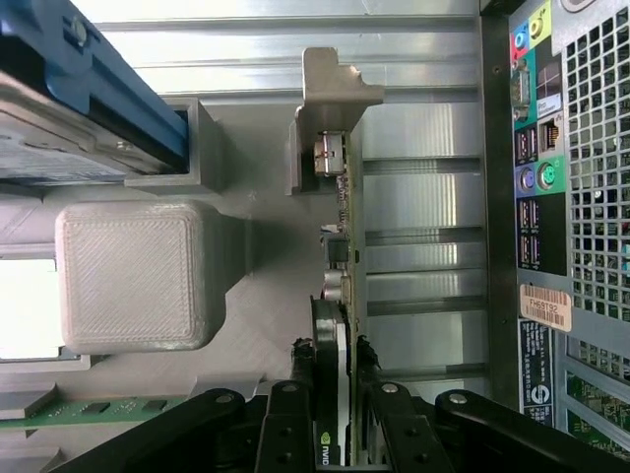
Question: Depth order question: does the spot at (19,178) come after the spot at (519,278) going away from the camera? True or false?
Answer: False

Question: distance from camera to the spot at (556,444)? (in millimeters) A rough figure will do.
Answer: 81

Question: Find the real distance, not the image one, between the spot at (457,195) and the spot at (556,444). (in millimeters) A rough figure will do.
Answer: 158

Question: depth from camera for the spot at (343,312)
(in millimeters) A rough figure will do.
Answer: 144

Question: distance from camera to the spot at (154,60)? (in millimeters) A rough figure will do.
Answer: 212

Question: So how far is the spot at (19,178) from the spot at (343,312)? (in millimeters) A rough figure will do.
Answer: 150

Question: How much distance separates the camera from the spot at (494,371)? (in millimeters) A rough figure will do.
Answer: 211

Question: What's the depth to the spot at (457,195)? (in millimeters) A rough figure will do.
Answer: 220

